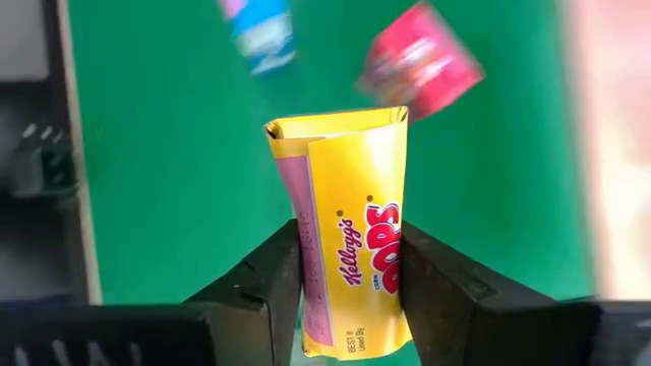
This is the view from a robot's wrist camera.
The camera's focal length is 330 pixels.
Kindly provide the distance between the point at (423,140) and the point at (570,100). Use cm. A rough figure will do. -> ~18 cm
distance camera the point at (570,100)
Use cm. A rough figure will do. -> I'd estimate 38 cm.
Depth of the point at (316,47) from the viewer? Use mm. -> 373 mm from the camera.
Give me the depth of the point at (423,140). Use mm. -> About 376 mm from the camera.
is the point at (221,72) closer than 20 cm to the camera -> Nope.
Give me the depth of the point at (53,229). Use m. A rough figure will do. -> I'd estimate 0.36 m.
